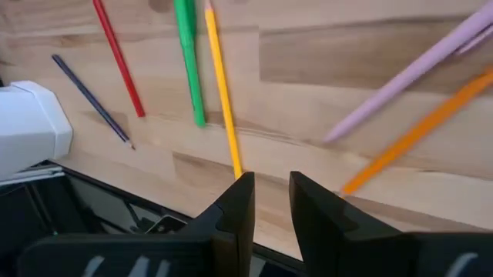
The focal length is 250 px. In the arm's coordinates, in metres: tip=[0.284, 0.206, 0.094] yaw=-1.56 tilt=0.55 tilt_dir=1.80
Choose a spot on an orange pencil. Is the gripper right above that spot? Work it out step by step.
Orange pencil: at (463, 97)
Where the gripper would land: (336, 111)
Offset right in the image ≈ 0.071 m
Offset up in the image ≈ 0.022 m
Image right, in the arm's axes = (cos(yaw), sin(yaw)) = (cos(-1.56), sin(-1.56)) = (0.011, -1.000)
Image up, in the arm's axes = (-sin(yaw), cos(yaw)) = (1.000, 0.011)
Move = offset right × image right + offset up × image up = 0.071 × (0.011, -1.000) + 0.022 × (1.000, 0.011) = (0.023, -0.071) m
Target = tip + move = (0.284, 0.206) + (0.023, -0.071) = (0.307, 0.135) m
Length of the move = √(0.023² + (-0.071)²) = 0.075 m
Lined up (within 0.02 m)? 0.075 ≥ 0.02, so no
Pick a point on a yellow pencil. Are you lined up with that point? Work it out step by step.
Yellow pencil: at (209, 11)
Where the gripper would land: (336, 111)
Offset right in the image ≈ -0.110 m
Offset up in the image ≈ 0.066 m
Image right, in the arm's axes = (cos(yaw), sin(yaw)) = (cos(-1.56), sin(-1.56)) = (0.011, -1.000)
Image up, in the arm's axes = (-sin(yaw), cos(yaw)) = (1.000, 0.011)
Move = offset right × image right + offset up × image up = -0.110 × (0.011, -1.000) + 0.066 × (1.000, 0.011) = (0.065, 0.111) m
Target = tip + move = (0.284, 0.206) + (0.065, 0.111) = (0.349, 0.317) m
Length of the move = √(0.065² + 0.111²) = 0.129 m
Lined up (within 0.02 m)? 0.129 ≥ 0.02, so no
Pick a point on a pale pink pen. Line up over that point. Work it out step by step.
Pale pink pen: at (473, 31)
Where the gripper would land: (336, 111)
Offset right in the image ≈ 0.064 m
Offset up in the image ≈ 0.057 m
Image right, in the arm's axes = (cos(yaw), sin(yaw)) = (cos(-1.56), sin(-1.56)) = (0.011, -1.000)
Image up, in the arm's axes = (-sin(yaw), cos(yaw)) = (1.000, 0.011)
Move = offset right × image right + offset up × image up = 0.064 × (0.011, -1.000) + 0.057 × (1.000, 0.011) = (0.058, -0.063) m
Target = tip + move = (0.284, 0.206) + (0.058, -0.063) = (0.342, 0.143) m
Length of the move = √(0.058² + (-0.063)²) = 0.086 m
Already lined up (within 0.02 m)? 0.086 ≥ 0.02, so no
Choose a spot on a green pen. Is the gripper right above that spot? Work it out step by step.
Green pen: at (186, 11)
Where the gripper would land: (336, 111)
Offset right in the image ≈ -0.131 m
Offset up in the image ≈ 0.066 m
Image right, in the arm's axes = (cos(yaw), sin(yaw)) = (cos(-1.56), sin(-1.56)) = (0.011, -1.000)
Image up, in the arm's axes = (-sin(yaw), cos(yaw)) = (1.000, 0.011)
Move = offset right × image right + offset up × image up = -0.131 × (0.011, -1.000) + 0.066 × (1.000, 0.011) = (0.065, 0.132) m
Target = tip + move = (0.284, 0.206) + (0.065, 0.132) = (0.349, 0.338) m
Length of the move = √(0.065² + 0.132²) = 0.147 m
Lined up (within 0.02 m)? 0.147 ≥ 0.02, so no
